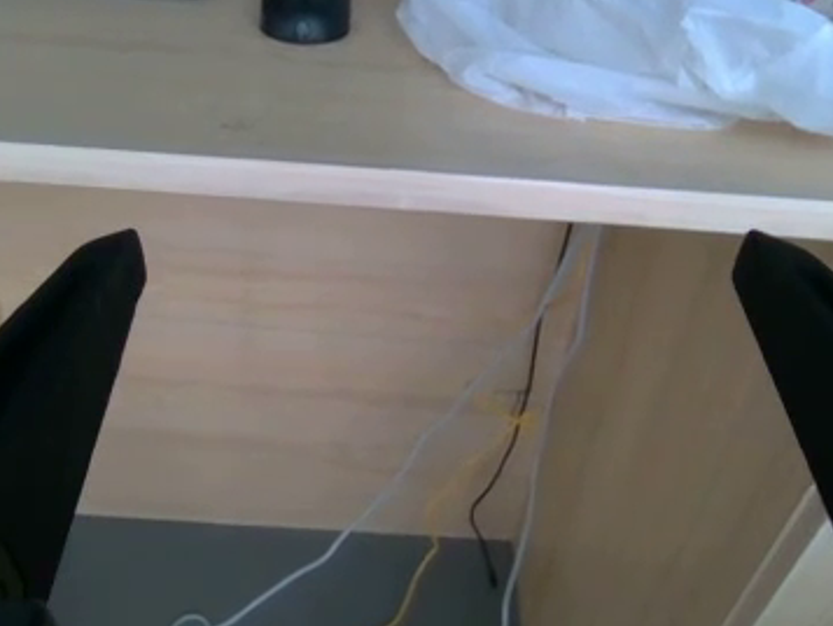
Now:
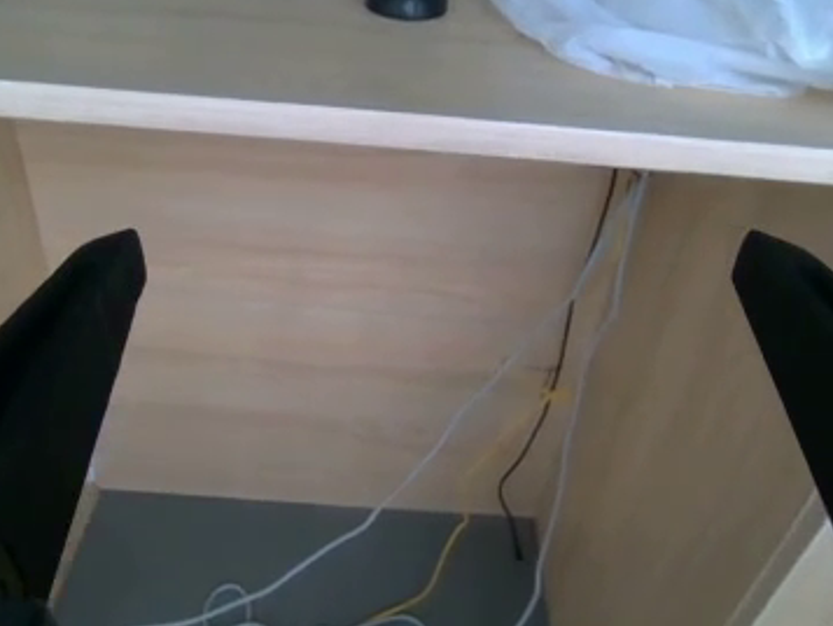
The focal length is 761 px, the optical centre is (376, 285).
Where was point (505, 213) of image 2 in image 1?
[464, 232]
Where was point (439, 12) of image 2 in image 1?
[339, 35]
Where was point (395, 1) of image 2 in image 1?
[290, 22]
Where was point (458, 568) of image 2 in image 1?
[428, 596]
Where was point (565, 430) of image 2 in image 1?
[537, 454]
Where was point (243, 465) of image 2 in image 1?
[206, 490]
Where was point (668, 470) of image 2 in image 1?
[630, 508]
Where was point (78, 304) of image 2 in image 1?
on the gripper
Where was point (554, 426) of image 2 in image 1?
[525, 449]
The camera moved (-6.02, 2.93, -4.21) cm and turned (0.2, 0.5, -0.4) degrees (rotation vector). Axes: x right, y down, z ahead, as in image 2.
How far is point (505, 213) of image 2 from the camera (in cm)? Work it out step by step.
In image 1: (464, 232)
Lens distortion: small
Without the rotation = (464, 232) rotated by (-0.2, -0.5, 0.4) degrees = (458, 235)
Parallax in x = 458 - 505 = -47 px
Pixels from centre = 458 - 376 = 82 px
Depth = (focal length · move right - pixels from centre · move ahead) / parallax = (761 · (-6.02) - 82 · (-4.21)) / (-47) = (-4581.22 - (-345.22)) / (-47) = -4236 / (-47) = 90.1 cm
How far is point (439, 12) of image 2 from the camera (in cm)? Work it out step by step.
In image 1: (339, 35)
Lens distortion: small
Without the rotation = (339, 35) rotated by (-0.2, -0.5, 0.4) degrees = (334, 38)
Parallax in x = 334 - 439 = -105 px
Pixels from centre = 334 - 376 = -42 px
Depth = (focal length · move right - pixels from centre · move ahead) / parallax = (761 · (-6.02) - (-42) · (-4.21)) / (-105) = (-4581.22 - 176.82) / (-105) = -4758.04 / (-105) = 45.3 cm
